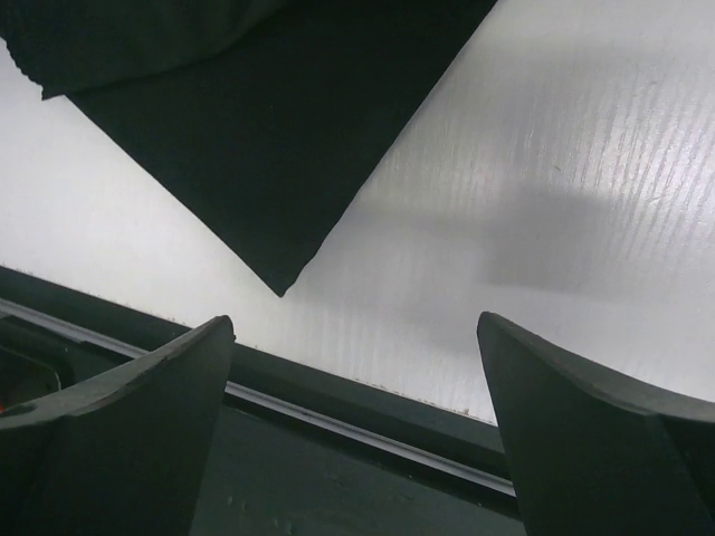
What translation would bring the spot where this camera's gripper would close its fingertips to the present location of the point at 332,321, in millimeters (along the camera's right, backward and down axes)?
(-10, -45, 3)

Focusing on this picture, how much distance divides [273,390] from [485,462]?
10.5cm

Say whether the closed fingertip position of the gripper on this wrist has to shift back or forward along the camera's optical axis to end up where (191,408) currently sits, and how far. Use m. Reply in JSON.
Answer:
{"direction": "back", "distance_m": 0.038}

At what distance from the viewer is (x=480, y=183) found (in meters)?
0.157

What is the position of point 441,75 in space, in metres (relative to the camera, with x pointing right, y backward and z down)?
(0.029, -0.149, -0.068)

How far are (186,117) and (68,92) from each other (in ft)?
0.210

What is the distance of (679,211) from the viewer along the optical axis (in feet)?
0.452

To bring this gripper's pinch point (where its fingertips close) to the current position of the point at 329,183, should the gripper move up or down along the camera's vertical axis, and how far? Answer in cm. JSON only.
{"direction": "up", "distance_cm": 5.3}

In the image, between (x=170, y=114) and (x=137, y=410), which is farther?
(x=170, y=114)

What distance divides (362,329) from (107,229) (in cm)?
14.8

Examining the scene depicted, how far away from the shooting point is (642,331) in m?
0.150

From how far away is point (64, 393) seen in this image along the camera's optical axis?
85 millimetres

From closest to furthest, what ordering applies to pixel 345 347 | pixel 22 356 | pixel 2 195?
pixel 345 347
pixel 2 195
pixel 22 356

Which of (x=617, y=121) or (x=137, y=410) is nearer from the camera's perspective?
(x=137, y=410)

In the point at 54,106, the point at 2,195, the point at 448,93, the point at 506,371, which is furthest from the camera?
the point at 2,195

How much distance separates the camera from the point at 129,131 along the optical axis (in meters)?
0.203

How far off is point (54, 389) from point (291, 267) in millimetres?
196

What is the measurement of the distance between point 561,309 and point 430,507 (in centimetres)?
10.9

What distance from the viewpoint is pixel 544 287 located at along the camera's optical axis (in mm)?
158

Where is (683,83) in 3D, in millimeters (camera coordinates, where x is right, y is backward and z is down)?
(97, -129, -57)

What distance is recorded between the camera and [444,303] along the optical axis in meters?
0.174

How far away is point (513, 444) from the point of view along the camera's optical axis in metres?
0.118

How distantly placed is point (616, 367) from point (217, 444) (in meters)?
0.198

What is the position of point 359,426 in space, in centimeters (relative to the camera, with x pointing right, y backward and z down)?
(0.0, -20.6, 7.2)

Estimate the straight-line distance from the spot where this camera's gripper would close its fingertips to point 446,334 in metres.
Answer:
0.046

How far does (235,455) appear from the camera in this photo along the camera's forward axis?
234 mm

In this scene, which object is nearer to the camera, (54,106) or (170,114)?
(170,114)
